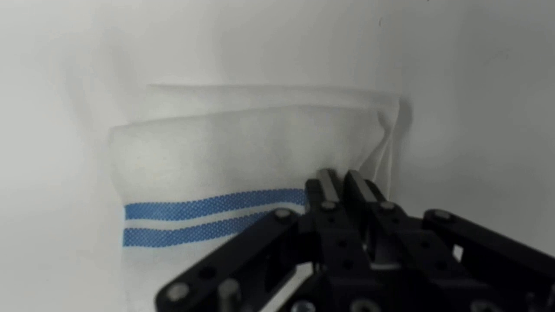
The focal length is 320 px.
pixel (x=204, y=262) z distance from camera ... 0.094m.
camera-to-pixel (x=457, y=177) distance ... 0.206m.
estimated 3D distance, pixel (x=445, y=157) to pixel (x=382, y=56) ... 0.077m.
